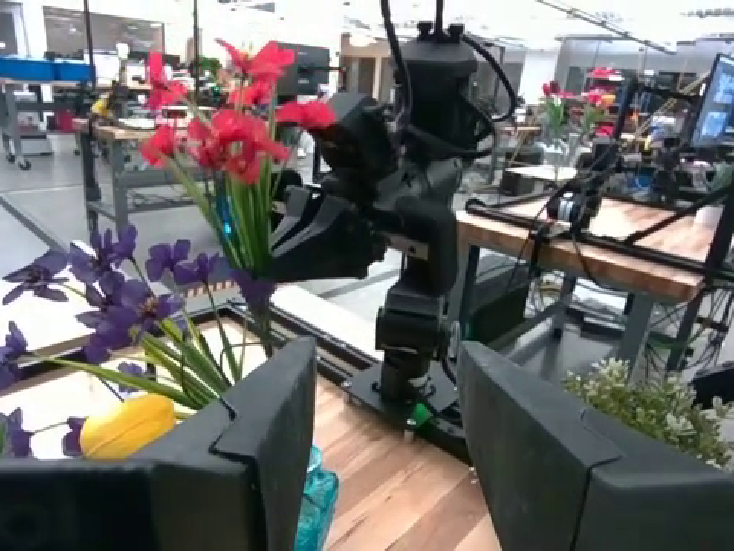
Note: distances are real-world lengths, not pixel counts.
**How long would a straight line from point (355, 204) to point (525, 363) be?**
203.9 cm.

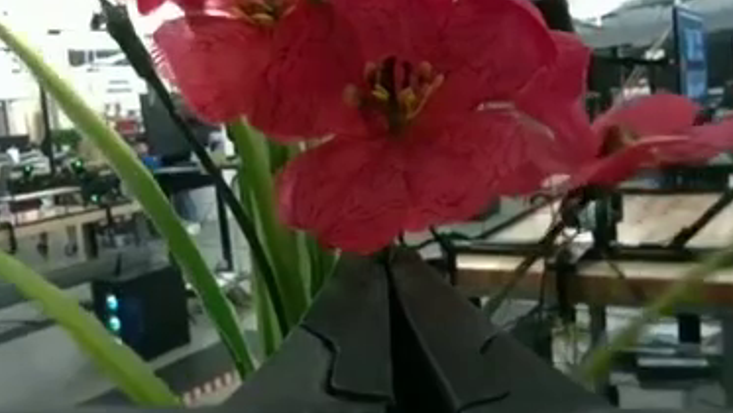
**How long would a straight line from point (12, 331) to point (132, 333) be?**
60.0 cm.

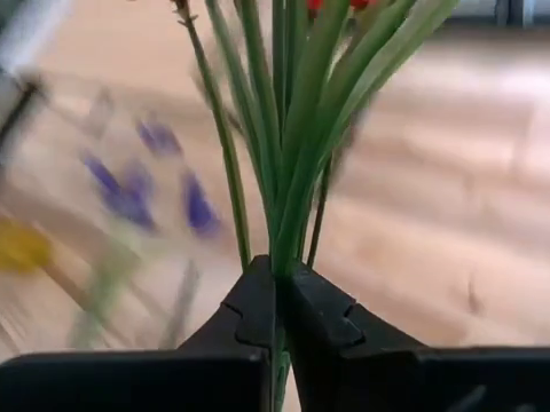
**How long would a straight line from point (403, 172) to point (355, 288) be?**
10.4 cm.

